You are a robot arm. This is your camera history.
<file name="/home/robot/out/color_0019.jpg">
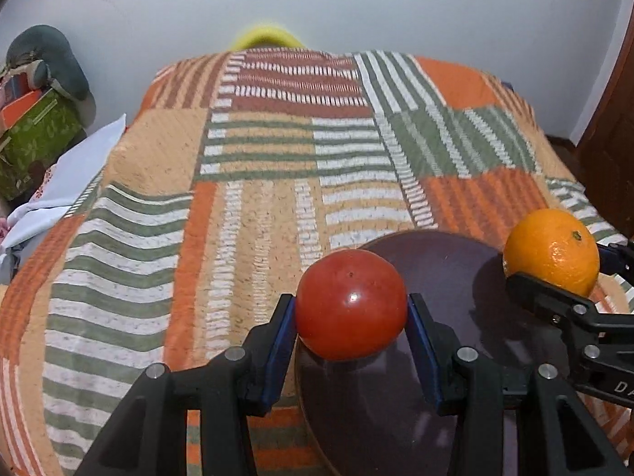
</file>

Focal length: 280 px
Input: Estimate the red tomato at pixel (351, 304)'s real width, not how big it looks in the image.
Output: ~45 millimeters
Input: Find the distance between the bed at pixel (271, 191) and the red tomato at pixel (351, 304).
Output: ~172 millimeters
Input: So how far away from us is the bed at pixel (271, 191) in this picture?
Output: ~243 millimeters
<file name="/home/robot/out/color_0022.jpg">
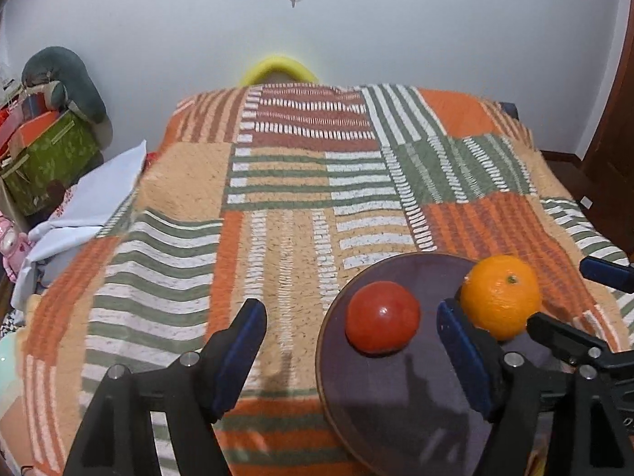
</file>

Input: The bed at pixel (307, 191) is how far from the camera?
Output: ~315 millimeters
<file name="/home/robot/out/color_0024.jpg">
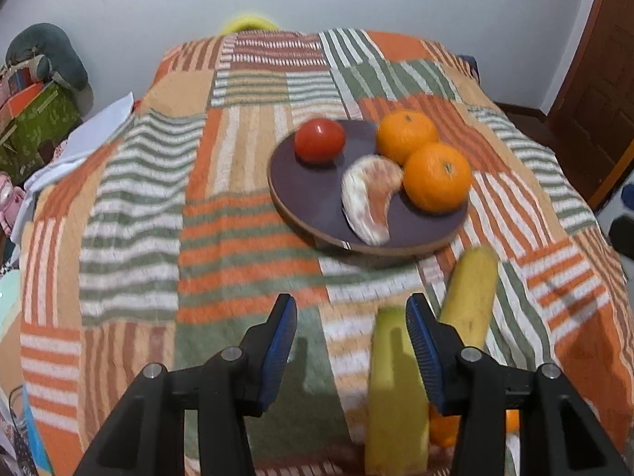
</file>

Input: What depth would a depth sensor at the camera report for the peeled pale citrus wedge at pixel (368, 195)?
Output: ~226 millimeters
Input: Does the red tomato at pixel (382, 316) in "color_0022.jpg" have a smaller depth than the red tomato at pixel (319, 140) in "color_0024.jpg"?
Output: yes
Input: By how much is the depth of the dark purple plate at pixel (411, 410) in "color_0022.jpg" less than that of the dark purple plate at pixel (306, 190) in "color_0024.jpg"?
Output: 89 millimeters
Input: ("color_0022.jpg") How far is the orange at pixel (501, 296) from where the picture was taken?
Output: ~173 millimeters
